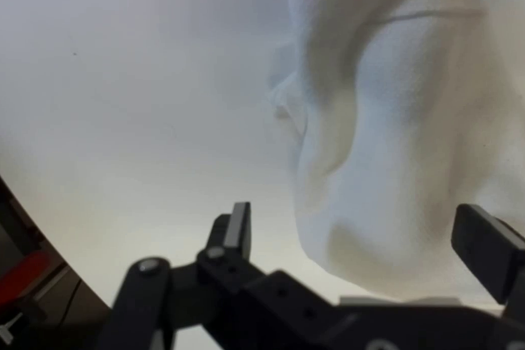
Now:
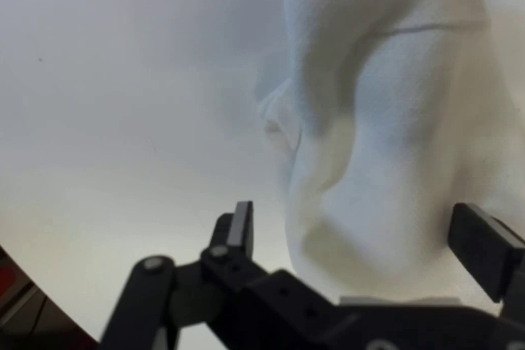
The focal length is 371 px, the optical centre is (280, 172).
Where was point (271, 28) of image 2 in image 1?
[280, 22]
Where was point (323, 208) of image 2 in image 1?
[328, 189]
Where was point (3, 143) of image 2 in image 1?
[41, 131]
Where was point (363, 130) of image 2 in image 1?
[364, 115]
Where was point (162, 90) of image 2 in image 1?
[181, 81]
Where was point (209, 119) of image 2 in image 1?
[224, 107]
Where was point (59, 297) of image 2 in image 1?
[89, 275]
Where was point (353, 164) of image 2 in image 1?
[356, 147]
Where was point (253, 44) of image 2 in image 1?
[263, 37]
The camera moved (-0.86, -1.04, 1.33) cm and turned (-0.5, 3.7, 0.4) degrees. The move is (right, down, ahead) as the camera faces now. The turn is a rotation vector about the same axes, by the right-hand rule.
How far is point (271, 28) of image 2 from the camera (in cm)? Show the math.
Same point in image 1: (280, 22)
Lens distortion: small
Corrected for the turn = (280, 22) rotated by (0.5, -3.7, -0.4) degrees = (255, 18)
Shift in x = 255 - 271 = -16 px
Pixels from centre = 255 - 280 = -25 px
Depth = (focal length * move right - pixels from centre * move ahead) / shift = (371 * (-0.86) - (-25) * 1.33) / (-16) = (-319.06 - (-33.25)) / (-16) = -285.81 / (-16) = 17.9 cm
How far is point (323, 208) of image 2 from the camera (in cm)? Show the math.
Same point in image 1: (328, 189)
Lens distortion: small
Corrected for the turn = (328, 189) rotated by (0.5, -3.7, -0.4) degrees = (304, 185)
Shift in y = 185 - 208 = -23 px
Pixels from centre = 185 - 172 = 13 px
Depth = (focal length * move down - pixels from centre * move ahead) / shift = (371 * (-1.04) - 13 * 1.33) / (-23) = (-385.84 - 17.29) / (-23) = -403.13 / (-23) = 17.5 cm
